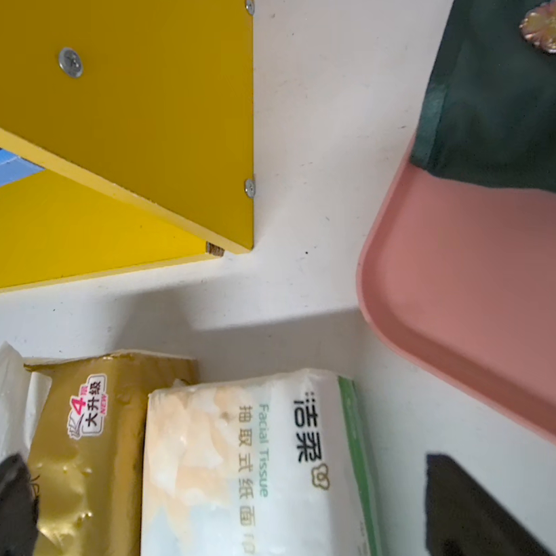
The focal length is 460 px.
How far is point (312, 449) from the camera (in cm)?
16.5
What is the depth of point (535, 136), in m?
0.183
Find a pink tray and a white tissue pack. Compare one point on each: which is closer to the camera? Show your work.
Pink tray: at (489, 270), depth ≈ 19.3 cm
White tissue pack: at (259, 545), depth ≈ 16.2 cm
Compare the depths: 16.2 < 19.3
Answer: white tissue pack
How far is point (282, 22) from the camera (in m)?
0.299
